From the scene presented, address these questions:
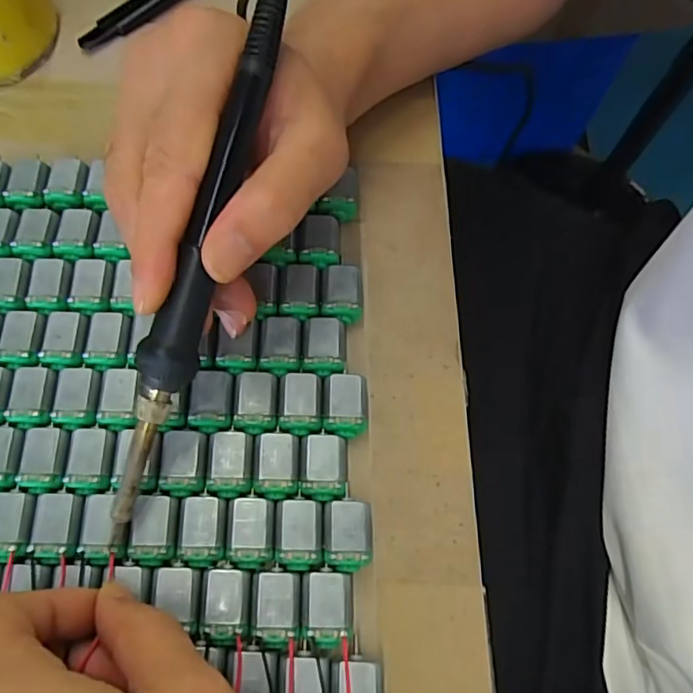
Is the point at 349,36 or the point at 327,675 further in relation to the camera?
the point at 349,36

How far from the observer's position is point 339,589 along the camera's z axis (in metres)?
0.215

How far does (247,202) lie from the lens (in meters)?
0.186

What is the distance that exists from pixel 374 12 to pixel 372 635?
0.868 feet

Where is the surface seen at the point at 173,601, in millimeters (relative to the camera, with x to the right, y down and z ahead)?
(-66, 97, 209)

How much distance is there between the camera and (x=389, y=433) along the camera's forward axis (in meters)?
0.255

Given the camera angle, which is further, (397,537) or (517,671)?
(517,671)

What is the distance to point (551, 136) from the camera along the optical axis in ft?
3.874

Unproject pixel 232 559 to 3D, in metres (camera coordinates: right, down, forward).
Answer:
(-0.045, 0.083, 0.215)

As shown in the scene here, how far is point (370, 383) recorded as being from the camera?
0.262 m

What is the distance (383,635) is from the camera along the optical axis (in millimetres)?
223

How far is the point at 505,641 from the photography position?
13.29 inches

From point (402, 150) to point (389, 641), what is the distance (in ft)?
0.796

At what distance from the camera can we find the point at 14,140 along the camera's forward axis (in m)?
0.301

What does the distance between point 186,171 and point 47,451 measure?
13.0 centimetres

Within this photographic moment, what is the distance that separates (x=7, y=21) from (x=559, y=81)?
98.2 centimetres

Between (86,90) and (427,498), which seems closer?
(427,498)

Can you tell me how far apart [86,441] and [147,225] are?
10.0cm

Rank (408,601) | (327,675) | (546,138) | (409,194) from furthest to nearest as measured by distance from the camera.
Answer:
1. (546,138)
2. (409,194)
3. (408,601)
4. (327,675)

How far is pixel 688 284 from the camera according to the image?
0.283m

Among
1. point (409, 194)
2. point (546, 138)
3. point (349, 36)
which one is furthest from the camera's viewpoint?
point (546, 138)

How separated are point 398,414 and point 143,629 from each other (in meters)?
0.136

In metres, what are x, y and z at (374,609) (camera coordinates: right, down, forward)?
(0.011, 0.106, 0.227)
